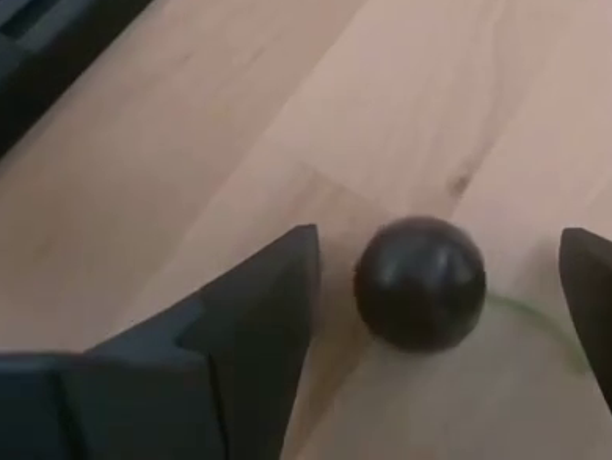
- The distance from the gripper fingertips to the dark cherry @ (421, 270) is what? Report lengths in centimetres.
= 1.5
